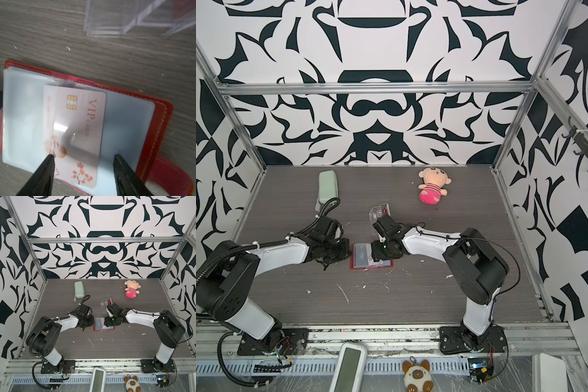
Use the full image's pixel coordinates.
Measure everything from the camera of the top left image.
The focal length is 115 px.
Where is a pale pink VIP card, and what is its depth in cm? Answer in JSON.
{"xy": [80, 121], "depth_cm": 9.6}
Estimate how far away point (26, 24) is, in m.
0.110
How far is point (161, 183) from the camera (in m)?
0.091
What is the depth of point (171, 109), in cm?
8.3
